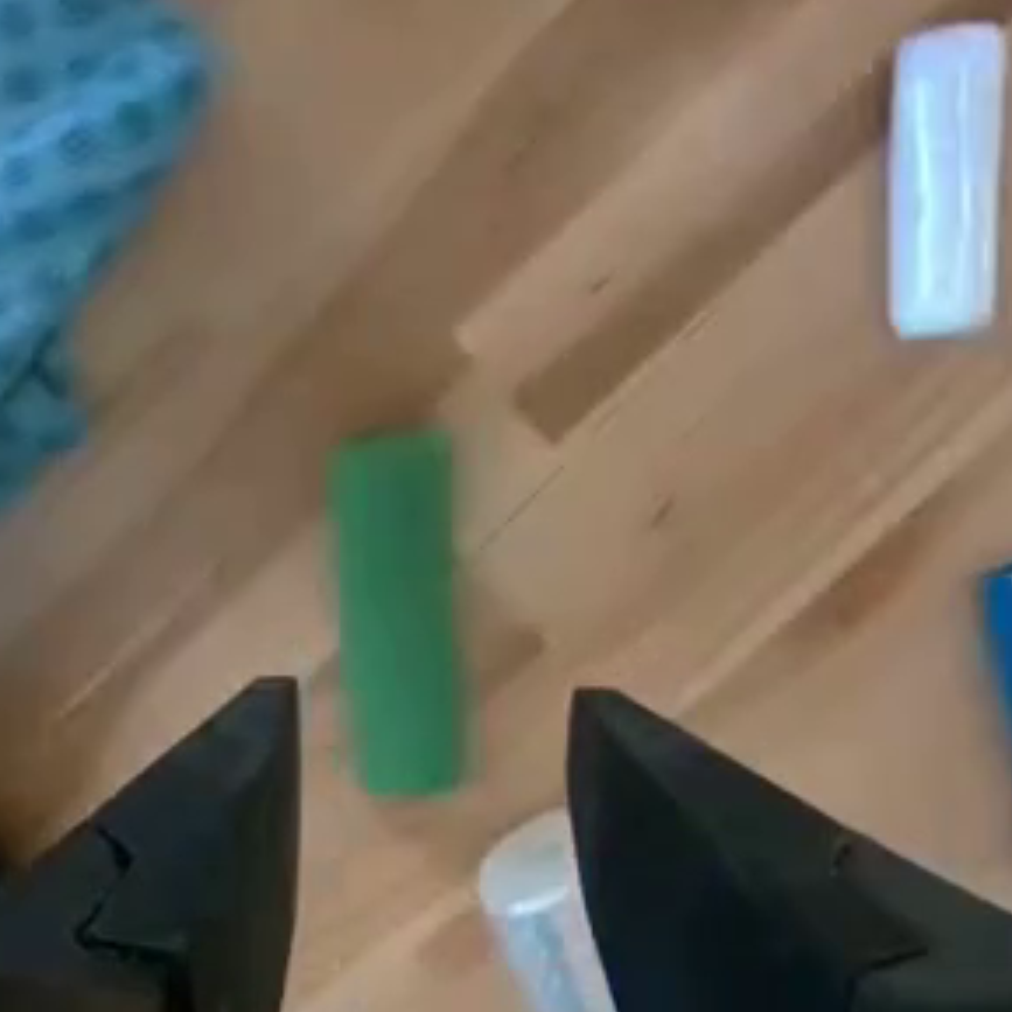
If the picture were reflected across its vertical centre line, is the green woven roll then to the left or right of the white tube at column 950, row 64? Right.
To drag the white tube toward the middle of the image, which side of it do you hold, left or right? Left.
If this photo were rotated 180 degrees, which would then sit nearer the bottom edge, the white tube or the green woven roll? The white tube.
